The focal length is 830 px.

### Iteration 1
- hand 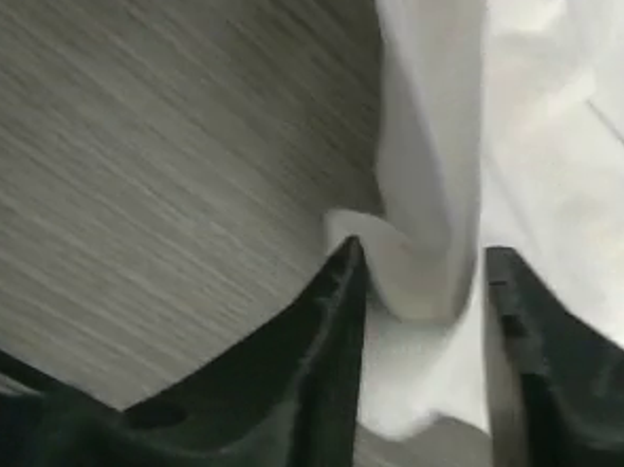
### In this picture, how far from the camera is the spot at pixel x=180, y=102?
~199 mm

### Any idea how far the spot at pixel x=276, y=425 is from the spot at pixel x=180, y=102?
~137 mm

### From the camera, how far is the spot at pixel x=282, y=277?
~233 mm


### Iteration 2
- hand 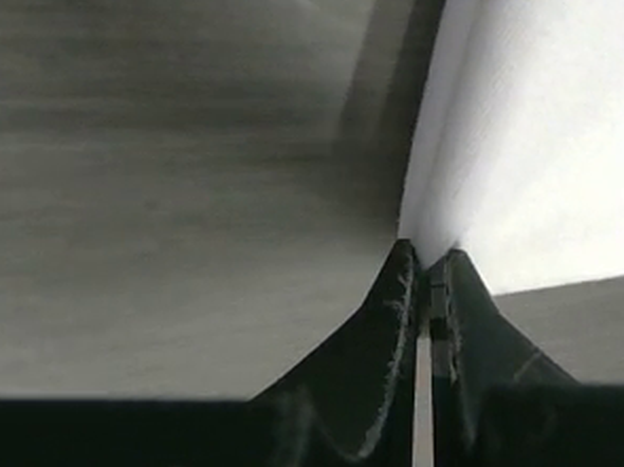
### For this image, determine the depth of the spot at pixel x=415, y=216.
~149 mm

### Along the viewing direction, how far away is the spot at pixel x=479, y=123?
~138 mm

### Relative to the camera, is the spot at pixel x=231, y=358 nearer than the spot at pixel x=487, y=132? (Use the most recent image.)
no

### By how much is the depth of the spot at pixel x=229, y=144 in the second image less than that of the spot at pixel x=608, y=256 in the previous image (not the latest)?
116 mm

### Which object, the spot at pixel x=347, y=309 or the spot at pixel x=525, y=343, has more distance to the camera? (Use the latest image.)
the spot at pixel x=347, y=309

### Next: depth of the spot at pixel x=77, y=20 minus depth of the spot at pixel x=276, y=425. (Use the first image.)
~111 mm

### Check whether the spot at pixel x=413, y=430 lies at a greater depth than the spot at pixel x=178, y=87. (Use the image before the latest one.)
yes

